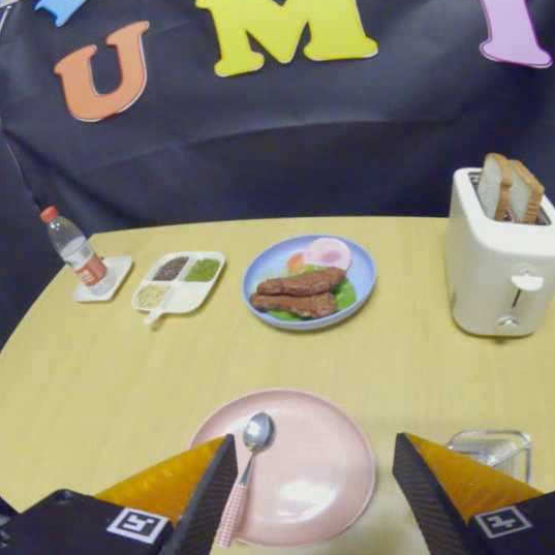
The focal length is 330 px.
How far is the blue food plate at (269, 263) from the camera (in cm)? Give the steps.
Physical size ≈ 20.0 cm
Opposite edges: (241, 282), (374, 282)
Size in the image = 374 - 241 = 133 px
Distance from the camera = focal length * physical size / size in the image = 330 * 20.0 / 133 = 49.6 cm
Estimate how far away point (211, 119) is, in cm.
60.4
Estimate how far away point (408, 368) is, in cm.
38.4
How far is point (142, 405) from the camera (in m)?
0.374
